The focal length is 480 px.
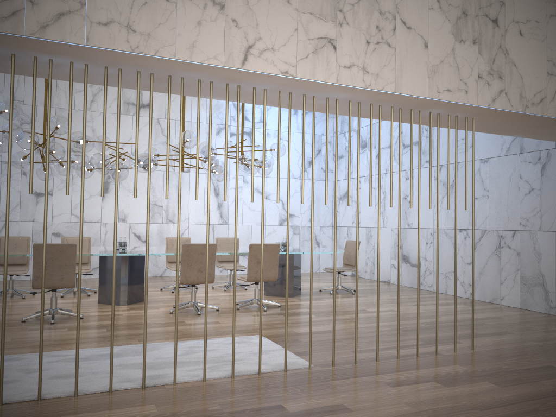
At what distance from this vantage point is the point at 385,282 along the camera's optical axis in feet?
36.0

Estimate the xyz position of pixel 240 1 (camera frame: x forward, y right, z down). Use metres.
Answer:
(3.80, -0.30, -1.63)

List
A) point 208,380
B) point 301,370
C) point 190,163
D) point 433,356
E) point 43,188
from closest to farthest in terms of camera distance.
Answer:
point 208,380 → point 301,370 → point 433,356 → point 43,188 → point 190,163

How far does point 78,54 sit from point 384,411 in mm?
3359

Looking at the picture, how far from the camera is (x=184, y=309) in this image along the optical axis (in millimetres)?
7142

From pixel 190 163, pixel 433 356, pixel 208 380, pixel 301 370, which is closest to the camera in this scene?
pixel 208 380

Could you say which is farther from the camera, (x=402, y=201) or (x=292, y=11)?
(x=402, y=201)

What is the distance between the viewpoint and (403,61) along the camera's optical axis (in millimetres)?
4432

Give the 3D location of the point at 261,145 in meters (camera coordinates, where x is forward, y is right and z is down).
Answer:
(12.49, -0.42, -1.63)

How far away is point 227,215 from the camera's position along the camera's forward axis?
39.6 feet

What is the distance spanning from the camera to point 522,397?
12.0 ft

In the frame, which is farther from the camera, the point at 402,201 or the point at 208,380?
the point at 402,201

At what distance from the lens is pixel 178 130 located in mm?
11624

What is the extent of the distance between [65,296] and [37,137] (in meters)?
2.92

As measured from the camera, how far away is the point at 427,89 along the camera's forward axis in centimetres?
453

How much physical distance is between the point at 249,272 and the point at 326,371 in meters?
3.07

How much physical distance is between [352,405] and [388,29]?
321cm

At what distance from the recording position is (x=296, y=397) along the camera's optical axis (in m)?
3.58

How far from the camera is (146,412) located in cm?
323

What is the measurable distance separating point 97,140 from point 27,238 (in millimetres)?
2155

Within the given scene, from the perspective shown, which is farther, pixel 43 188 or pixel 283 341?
pixel 43 188

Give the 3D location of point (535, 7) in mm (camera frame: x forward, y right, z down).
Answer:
(5152, 2757, -2152)

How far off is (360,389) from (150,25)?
3.19 metres
